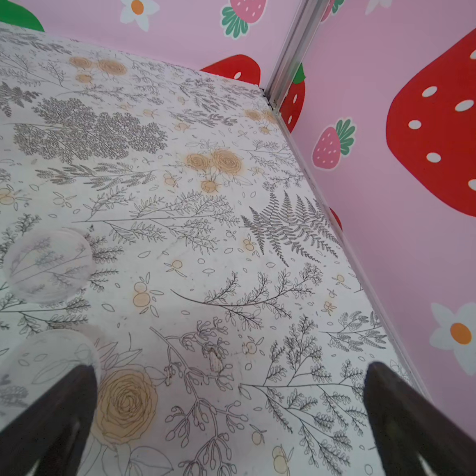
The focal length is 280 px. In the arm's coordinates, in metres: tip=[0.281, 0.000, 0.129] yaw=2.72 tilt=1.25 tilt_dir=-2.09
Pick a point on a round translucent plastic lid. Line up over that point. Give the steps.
Round translucent plastic lid: pixel (47, 263)
Where the gripper would land: (173, 439)
Gap right in the image ≈ -0.113 m
Gap up in the image ≈ 0.095 m
Image right, in the arm's axes = (cos(yaw), sin(yaw)) = (cos(2.72), sin(2.72)) = (-0.912, 0.409)
Image up, in the arm's axes = (-sin(yaw), cos(yaw)) = (-0.409, -0.912)
Move = gap right * image right + gap up * image up = -0.113 * (-0.912, 0.409) + 0.095 * (-0.409, -0.912) = (0.064, -0.133) m
Target = tip + move = (0.281, 0.000) + (0.064, -0.133) = (0.345, -0.133) m
Length of the move = sqrt(0.064^2 + (-0.133)^2) = 0.148 m
Lined up before moving (within 0.02 m)? 0.148 >= 0.02, so no
